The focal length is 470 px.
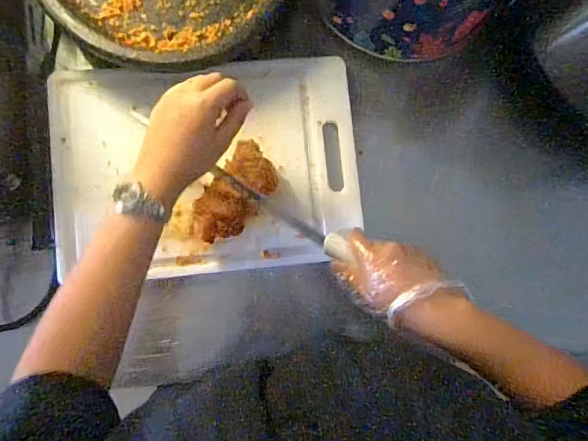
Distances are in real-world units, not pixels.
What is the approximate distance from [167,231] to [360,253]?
0.225 metres

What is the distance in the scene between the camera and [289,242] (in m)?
0.536

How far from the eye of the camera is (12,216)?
1.815ft

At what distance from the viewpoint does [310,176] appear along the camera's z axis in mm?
549

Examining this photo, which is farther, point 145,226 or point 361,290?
point 361,290

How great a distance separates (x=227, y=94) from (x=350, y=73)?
8.24 inches

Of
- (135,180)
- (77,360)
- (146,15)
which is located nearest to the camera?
(77,360)

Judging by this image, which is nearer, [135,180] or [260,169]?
[135,180]

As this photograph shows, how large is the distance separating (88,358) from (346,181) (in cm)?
33.1

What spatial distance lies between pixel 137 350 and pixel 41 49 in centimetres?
38.7

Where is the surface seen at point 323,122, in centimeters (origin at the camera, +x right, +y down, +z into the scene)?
(3.5, -11.7, 55.4)

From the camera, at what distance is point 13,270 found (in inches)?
22.09

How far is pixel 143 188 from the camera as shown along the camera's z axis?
1.301 feet

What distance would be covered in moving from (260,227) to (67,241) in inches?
8.35

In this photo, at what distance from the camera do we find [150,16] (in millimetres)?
510

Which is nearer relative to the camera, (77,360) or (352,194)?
(77,360)

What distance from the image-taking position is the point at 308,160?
0.549 meters

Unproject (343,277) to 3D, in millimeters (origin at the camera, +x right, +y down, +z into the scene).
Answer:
(48, 54, 447)

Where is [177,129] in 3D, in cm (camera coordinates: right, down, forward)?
(-10.0, -7.8, 39.9)

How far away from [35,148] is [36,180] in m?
0.039

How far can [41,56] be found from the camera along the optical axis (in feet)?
1.772

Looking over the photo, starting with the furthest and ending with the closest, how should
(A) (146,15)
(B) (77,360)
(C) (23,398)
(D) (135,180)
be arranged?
(A) (146,15) > (D) (135,180) > (B) (77,360) > (C) (23,398)

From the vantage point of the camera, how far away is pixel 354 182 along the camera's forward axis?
1.811 feet
